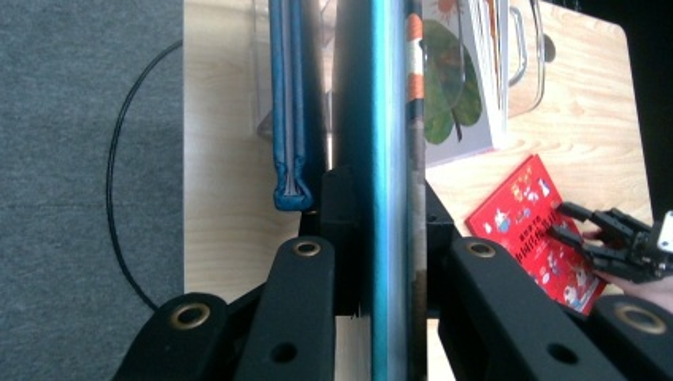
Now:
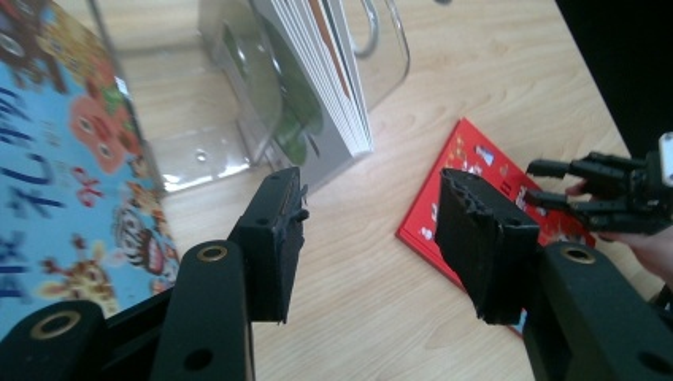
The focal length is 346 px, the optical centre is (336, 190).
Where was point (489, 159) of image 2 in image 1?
[546, 192]
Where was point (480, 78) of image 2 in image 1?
[556, 128]
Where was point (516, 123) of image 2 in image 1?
[573, 172]
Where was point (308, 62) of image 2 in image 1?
[485, 80]
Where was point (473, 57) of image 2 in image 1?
[556, 110]
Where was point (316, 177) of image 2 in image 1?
[445, 155]
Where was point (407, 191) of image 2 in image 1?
[480, 193]
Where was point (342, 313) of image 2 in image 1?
hidden
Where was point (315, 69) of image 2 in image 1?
[487, 85]
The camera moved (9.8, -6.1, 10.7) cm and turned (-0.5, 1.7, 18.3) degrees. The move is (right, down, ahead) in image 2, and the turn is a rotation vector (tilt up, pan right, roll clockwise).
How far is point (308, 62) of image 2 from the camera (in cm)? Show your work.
In image 1: (485, 80)
Lens distortion: small
Corrected for the turn = (485, 80) rotated by (0.5, -1.7, -18.3) degrees = (432, 39)
Parallax in x = 432 - 308 = 124 px
Pixels from centre = 432 - 336 = 96 px
Depth = (focal length * move right - pixels from centre * move ahead) / parallax = (346 * 9.8 - 96 * 10.7) / 124 = (3390.8 - 1027.2) / 124 = 2363.6 / 124 = 19.1 cm
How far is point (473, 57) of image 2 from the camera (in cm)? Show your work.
In image 1: (556, 110)
Lens distortion: small
Corrected for the turn = (556, 110) rotated by (0.5, -1.7, -18.3) degrees = (507, 46)
Parallax in x = 507 - 473 = 34 px
Pixels from centre = 507 - 336 = 171 px
Depth = (focal length * move right - pixels from centre * move ahead) / parallax = (346 * 9.8 - 171 * 10.7) / 34 = (3390.8 - 1829.7) / 34 = 1561.1 / 34 = 45.9 cm
